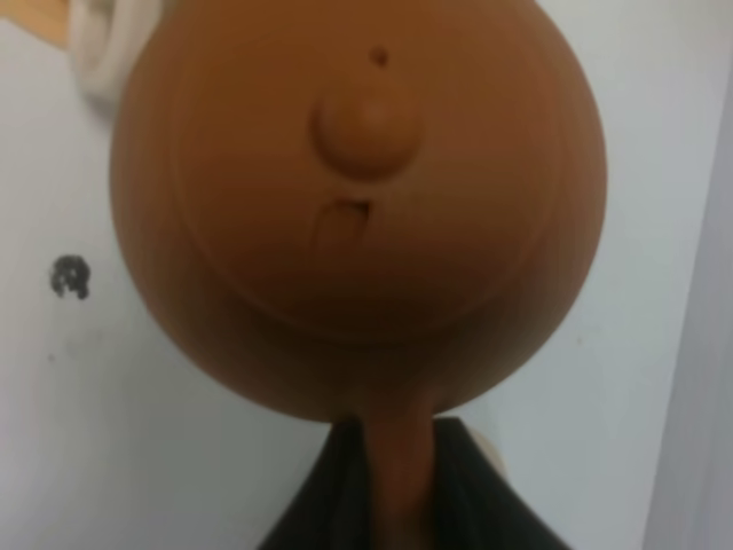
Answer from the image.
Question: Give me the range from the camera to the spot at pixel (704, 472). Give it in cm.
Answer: The depth is 41.6 cm.

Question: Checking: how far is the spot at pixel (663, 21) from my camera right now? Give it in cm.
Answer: 33.7 cm.

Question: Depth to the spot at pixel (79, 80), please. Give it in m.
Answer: About 0.153 m.

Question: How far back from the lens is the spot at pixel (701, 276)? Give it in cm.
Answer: Roughly 42.6 cm from the viewpoint.

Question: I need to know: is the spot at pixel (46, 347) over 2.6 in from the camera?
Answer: Yes.

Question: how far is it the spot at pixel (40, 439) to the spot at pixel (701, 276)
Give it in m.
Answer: Around 0.388 m, point to point.

